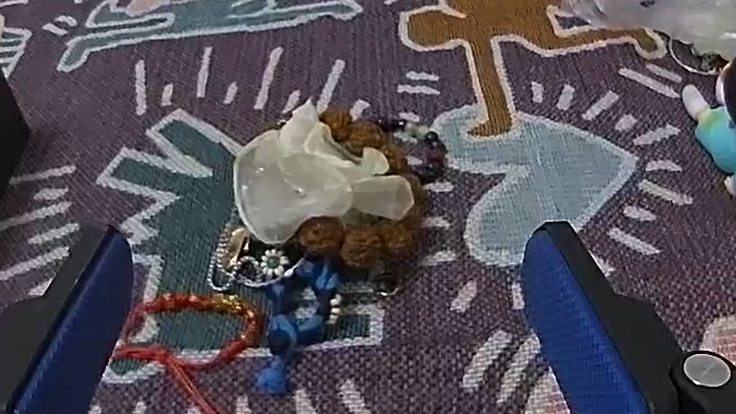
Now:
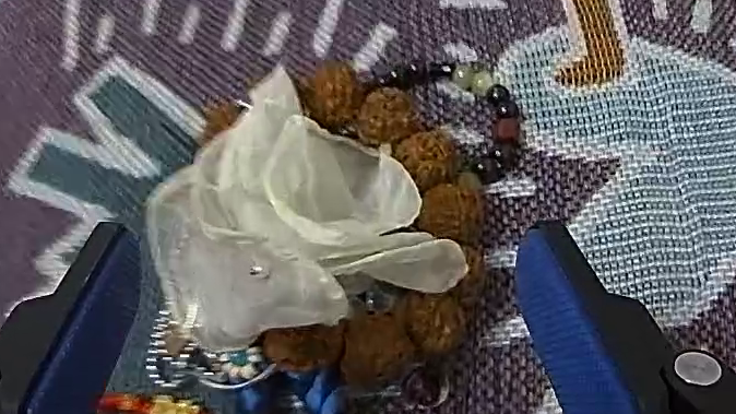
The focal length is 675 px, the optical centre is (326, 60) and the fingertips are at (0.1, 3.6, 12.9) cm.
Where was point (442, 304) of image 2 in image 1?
[399, 225]
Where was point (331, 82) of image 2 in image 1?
[336, 114]
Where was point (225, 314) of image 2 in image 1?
[278, 214]
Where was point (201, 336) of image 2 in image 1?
[261, 232]
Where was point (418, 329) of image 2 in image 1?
[386, 237]
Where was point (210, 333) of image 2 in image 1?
[265, 229]
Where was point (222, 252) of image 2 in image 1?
[278, 183]
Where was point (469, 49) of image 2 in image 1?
[414, 115]
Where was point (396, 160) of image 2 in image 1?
[377, 150]
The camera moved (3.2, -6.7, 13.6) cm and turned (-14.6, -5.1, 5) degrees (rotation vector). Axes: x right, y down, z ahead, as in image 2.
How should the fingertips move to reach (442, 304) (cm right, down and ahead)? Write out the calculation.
Match in image 1: (399, 225)
Lens distortion: large, but it mostly cancels out here
Without the rotation = (399, 225) rotated by (14.6, 5.1, -5) degrees = (464, 42)
Parallax in y = 42 - 304 = -262 px
Pixels from centre = 42 - 60 = -18 px
Depth = (focal length * move down - pixels from centre * move ahead) / parallax = (675 * (-6.7) - (-18) * 13.6) / (-262) = (-4522.5 - (-244.8)) / (-262) = -4277.7 / (-262) = 16.3 cm
Right of the camera: about 3.0 cm
Down from the camera: about 6.2 cm
Offset = (right, down, depth) - fingertips = (3.0, 6.2, 16.3) - (0.1, 3.6, 12.9) = (2.9, 2.6, 3.4) cm
Would the fingertips close on that exact spot? no
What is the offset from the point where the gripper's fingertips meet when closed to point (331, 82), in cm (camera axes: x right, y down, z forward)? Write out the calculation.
Match in image 1: (336, 114)
Lens distortion: small
Without the rotation = (336, 114) rotated by (14.6, 5.1, -5) degrees = (394, -63)
Parallax in y = -63 - 82 = -145 px
Pixels from centre = -63 - 60 = -123 px
Depth = (focal length * move down - pixels from centre * move ahead) / parallax = (675 * (-6.7) - (-123) * 13.6) / (-145) = (-4522.5 - (-1672.8)) / (-145) = -2849.7 / (-145) = 19.7 cm
Right of the camera = (x - centre x) * depth / focal length = (331 - 326) * 19.7 / 675 = 0.1 cm
Down from the camera = (y - centre y) * depth / focal length = (82 - 60) * 19.7 / 675 = 0.6 cm
Offset = (right, down, depth) - fingertips = (0.1, 0.6, 19.7) - (0.1, 3.6, 12.9) = (0.0, -3.0, 6.8) cm
Would the fingertips close on that exact spot? no
